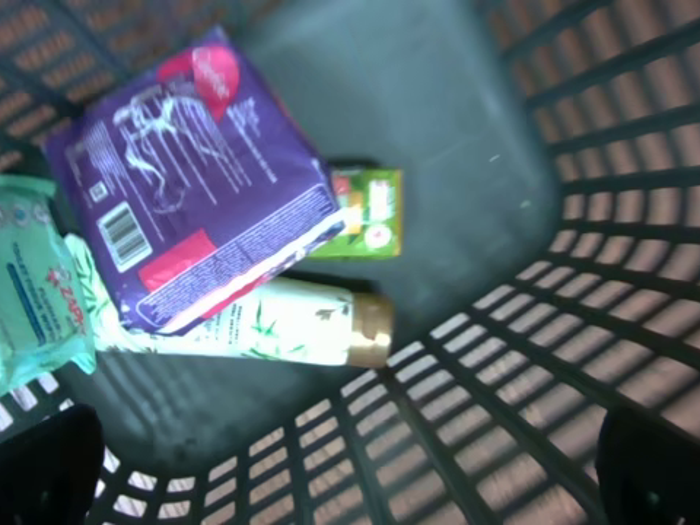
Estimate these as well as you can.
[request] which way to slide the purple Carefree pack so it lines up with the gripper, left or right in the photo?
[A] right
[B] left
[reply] A
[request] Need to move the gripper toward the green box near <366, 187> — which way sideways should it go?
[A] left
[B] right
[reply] B
